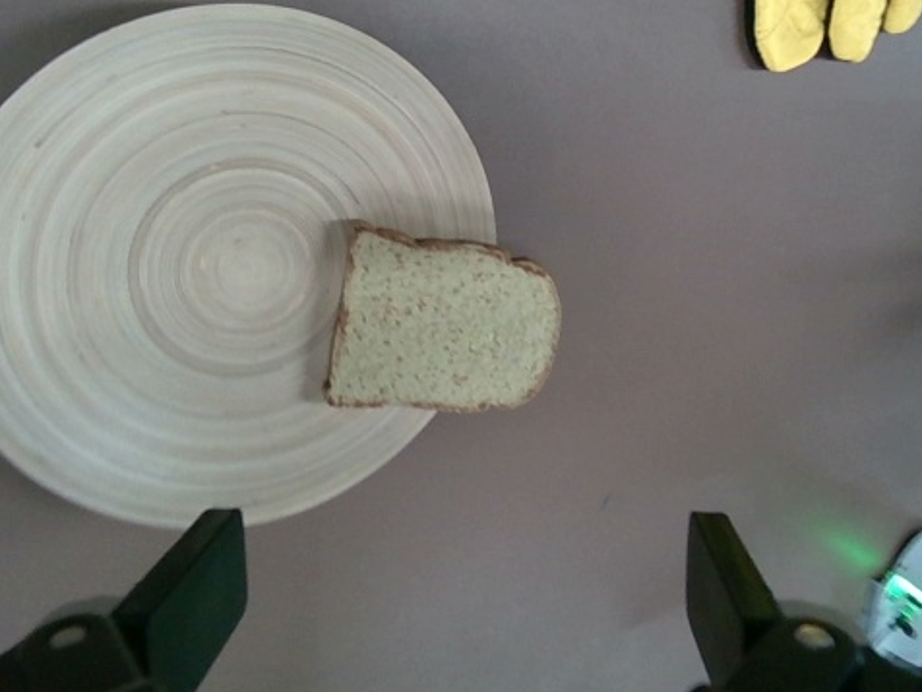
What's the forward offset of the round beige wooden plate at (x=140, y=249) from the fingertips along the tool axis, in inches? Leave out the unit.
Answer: 9.9
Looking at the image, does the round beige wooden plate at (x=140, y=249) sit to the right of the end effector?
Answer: Nope.
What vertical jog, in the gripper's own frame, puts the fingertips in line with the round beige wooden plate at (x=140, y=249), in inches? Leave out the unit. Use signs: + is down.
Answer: -2.1
